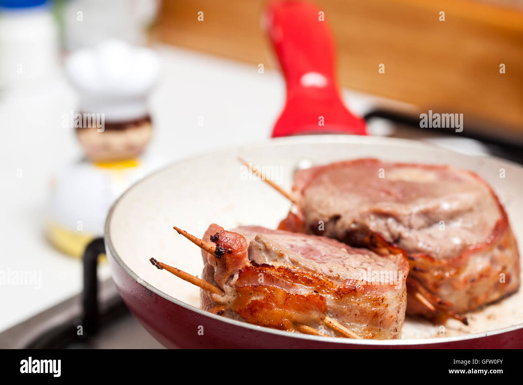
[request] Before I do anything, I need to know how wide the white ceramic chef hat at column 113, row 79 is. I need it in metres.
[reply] 0.036 m
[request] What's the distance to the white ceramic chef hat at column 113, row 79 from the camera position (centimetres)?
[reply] 38.1 cm
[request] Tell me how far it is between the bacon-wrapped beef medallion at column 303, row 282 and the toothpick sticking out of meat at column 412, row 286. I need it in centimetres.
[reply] 5.1 cm
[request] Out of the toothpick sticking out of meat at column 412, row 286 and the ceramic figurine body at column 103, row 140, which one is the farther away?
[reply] the ceramic figurine body
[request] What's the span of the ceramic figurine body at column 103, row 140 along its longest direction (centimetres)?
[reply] 8.9 cm
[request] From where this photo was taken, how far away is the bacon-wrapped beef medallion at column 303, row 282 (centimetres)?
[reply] 27.0 cm
